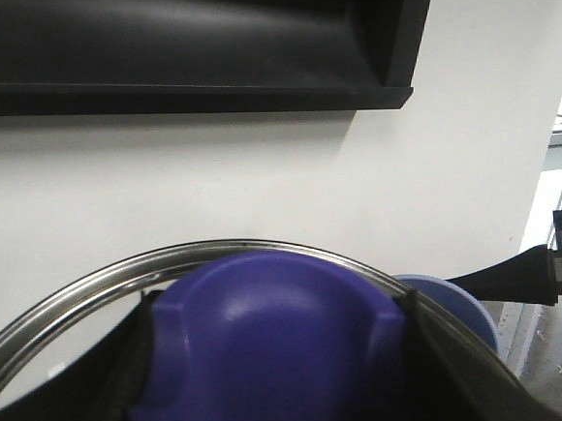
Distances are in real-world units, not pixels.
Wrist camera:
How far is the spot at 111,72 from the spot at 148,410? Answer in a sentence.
Taking depth into account, the spot at 111,72 and the spot at 148,410 are 293 millimetres apart.
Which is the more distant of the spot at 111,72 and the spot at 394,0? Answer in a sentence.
In this photo, of the spot at 111,72 and the spot at 394,0, the more distant one is the spot at 394,0.
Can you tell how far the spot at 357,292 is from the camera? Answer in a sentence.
The distance between the lens and the spot at 357,292 is 110 millimetres.
